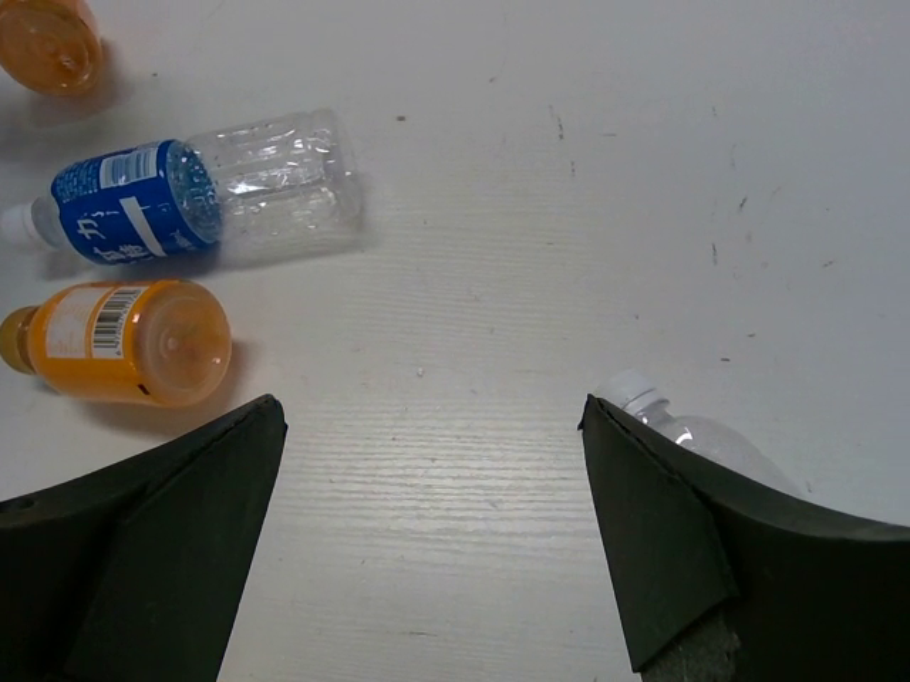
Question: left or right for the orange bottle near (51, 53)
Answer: Left

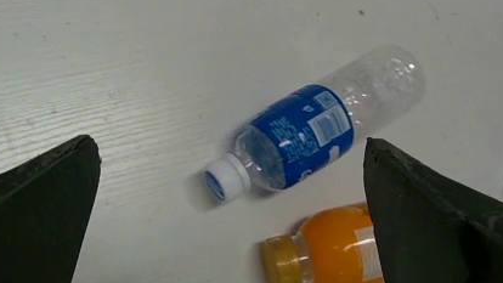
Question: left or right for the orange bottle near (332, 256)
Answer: Right

